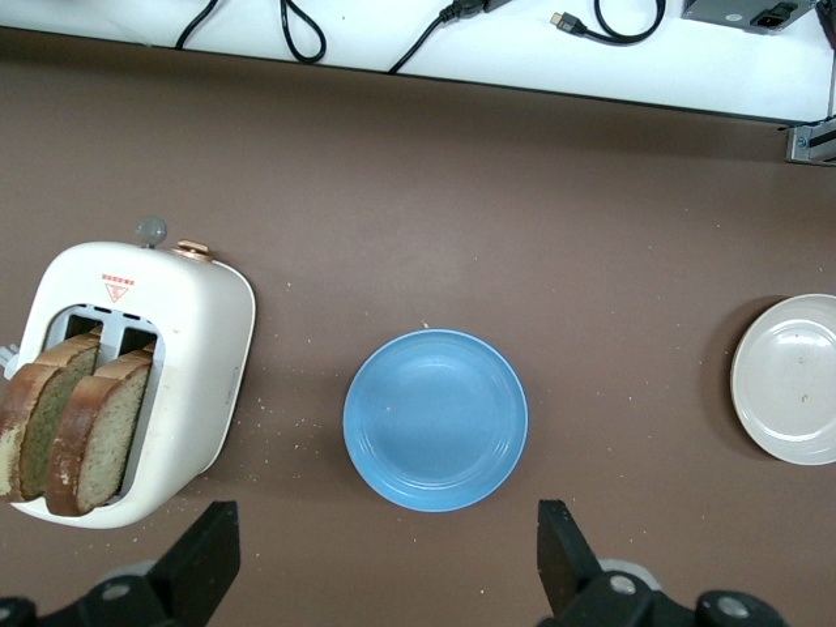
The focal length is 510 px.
Q: If this image were projected onto a see-through screen, is the toaster on the right or left for viewers behind the screen?
A: right
Q: Which side should I shove the toaster from, left or right, so it slides out of the frame across the more distant side edge?
A: left
